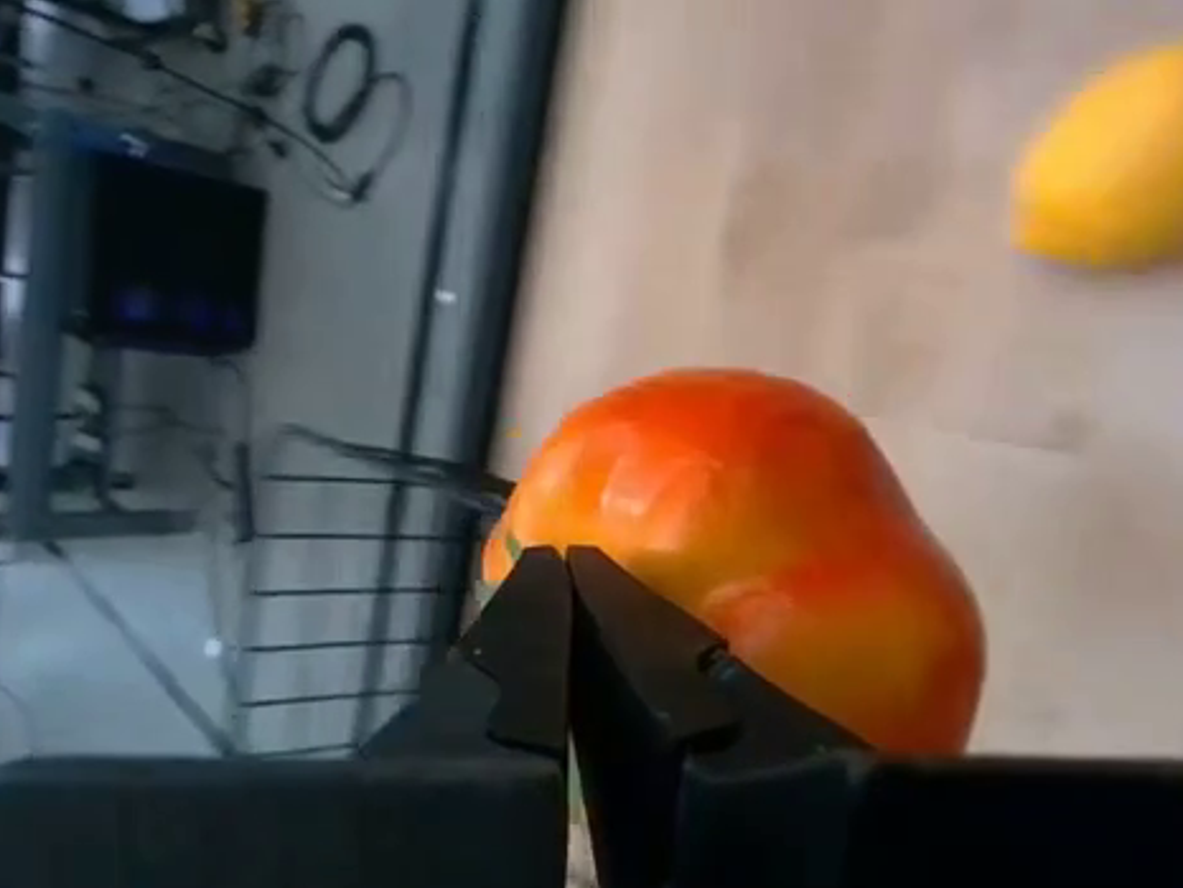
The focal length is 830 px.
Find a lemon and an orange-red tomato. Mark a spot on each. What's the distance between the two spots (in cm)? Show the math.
Lemon: at (1156, 166), depth ≈ 20.6 cm
Orange-red tomato: at (711, 474), depth ≈ 10.6 cm
Gap across the image ≈ 15.9 cm
Depth gap = 20.6 - 10.6 = 10.0 cm
Straight-line distance = sqrt(gap across the image^2 + depth gap^2) = sqrt(15.9^2 + 10.0^2) = 18.8 cm
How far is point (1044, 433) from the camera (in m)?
0.26
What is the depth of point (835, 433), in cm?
11.4
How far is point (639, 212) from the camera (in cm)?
37.7
